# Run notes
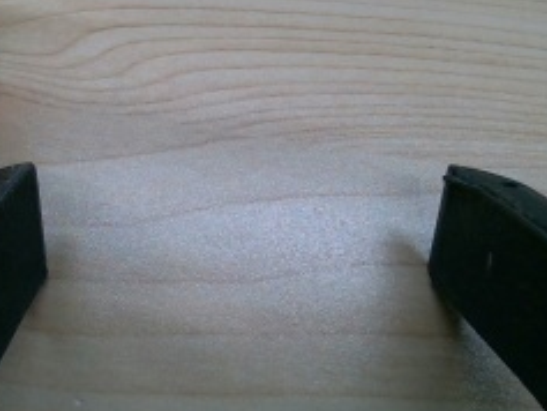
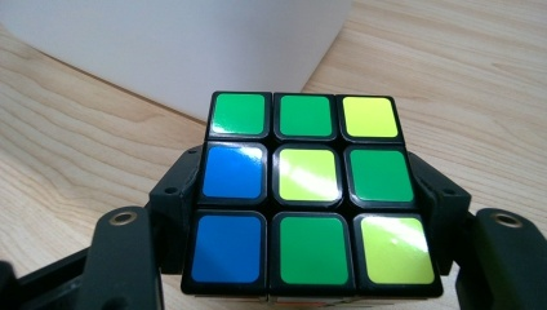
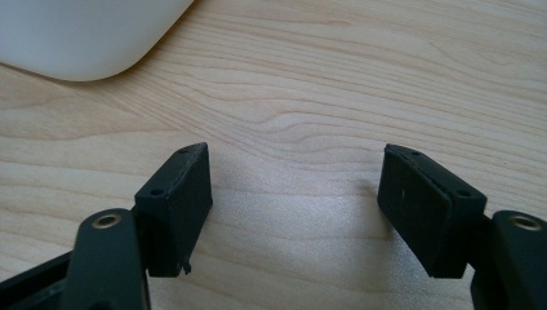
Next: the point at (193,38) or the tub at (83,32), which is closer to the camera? tub at (83,32)
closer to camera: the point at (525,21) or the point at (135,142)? point at (135,142)
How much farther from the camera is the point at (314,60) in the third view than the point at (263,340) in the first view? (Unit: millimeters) 44
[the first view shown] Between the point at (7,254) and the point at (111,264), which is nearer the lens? point at (7,254)
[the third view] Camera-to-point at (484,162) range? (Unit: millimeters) 115
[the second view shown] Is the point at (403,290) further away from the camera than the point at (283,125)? No.
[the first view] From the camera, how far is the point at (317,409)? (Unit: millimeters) 95
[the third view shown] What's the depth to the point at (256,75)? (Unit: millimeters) 137
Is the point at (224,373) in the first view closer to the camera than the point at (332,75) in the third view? Yes.
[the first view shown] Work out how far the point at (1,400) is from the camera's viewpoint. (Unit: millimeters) 86
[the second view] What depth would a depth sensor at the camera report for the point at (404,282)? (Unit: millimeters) 64
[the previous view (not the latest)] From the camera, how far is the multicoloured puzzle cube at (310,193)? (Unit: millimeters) 77
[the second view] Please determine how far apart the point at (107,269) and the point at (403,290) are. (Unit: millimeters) 62
